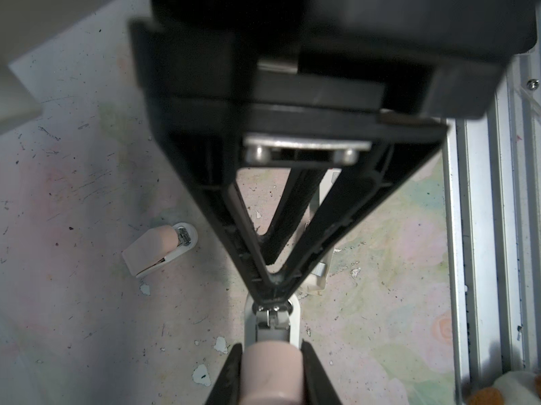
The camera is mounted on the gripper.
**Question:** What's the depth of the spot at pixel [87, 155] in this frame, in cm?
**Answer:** 24 centimetres.

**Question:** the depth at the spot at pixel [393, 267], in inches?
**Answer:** Depth: 9 inches.

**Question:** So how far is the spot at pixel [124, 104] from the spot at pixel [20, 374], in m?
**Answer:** Estimated: 0.29 metres.

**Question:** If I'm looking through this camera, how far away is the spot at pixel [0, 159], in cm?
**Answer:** I'd say 25 centimetres.

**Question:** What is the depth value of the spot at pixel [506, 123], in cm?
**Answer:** Approximately 23 centimetres.

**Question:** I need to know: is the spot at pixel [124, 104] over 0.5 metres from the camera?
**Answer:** no

